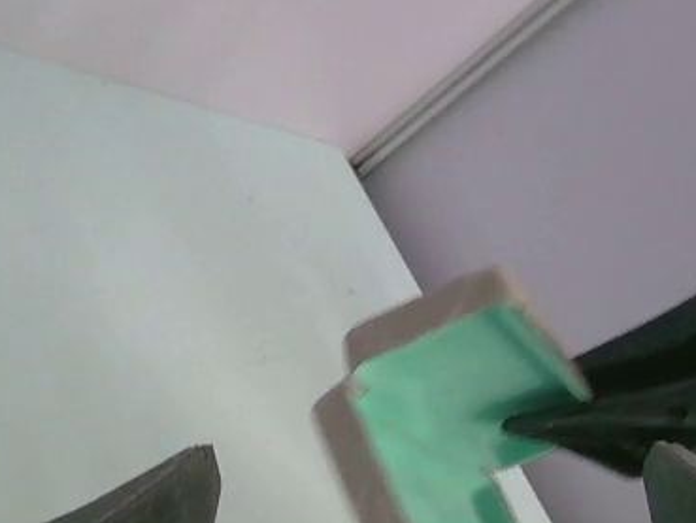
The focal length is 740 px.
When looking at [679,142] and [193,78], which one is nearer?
[193,78]

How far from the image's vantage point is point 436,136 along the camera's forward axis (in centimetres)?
106.3

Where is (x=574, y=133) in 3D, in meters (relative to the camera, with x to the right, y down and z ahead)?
(0.297, -0.168, 0.958)

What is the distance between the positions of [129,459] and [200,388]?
9.7 centimetres

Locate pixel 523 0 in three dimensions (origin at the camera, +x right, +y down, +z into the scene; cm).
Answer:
(23.0, -33.8, 97.2)

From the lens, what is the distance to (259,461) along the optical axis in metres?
0.569

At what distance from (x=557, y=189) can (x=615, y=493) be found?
0.406 metres

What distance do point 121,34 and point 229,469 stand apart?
0.649 m

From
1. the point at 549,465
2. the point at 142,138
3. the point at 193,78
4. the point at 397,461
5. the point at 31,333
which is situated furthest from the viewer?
the point at 549,465

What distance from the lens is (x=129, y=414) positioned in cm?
50.8

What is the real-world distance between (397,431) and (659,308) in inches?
27.26

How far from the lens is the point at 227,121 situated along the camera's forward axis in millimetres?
852

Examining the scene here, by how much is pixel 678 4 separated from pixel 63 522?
977 millimetres

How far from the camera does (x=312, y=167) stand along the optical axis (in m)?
0.947

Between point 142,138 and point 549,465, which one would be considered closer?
point 142,138

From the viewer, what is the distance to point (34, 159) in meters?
0.592

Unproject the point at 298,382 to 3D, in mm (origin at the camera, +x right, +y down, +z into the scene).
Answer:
(-43, 109, 666)

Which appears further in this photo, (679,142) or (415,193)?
(415,193)

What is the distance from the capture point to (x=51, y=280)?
1.745ft

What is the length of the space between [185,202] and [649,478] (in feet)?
2.056

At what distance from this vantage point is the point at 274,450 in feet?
1.935

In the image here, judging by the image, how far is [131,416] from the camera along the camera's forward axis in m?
0.509

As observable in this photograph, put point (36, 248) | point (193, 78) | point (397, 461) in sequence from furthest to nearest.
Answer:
1. point (193, 78)
2. point (36, 248)
3. point (397, 461)
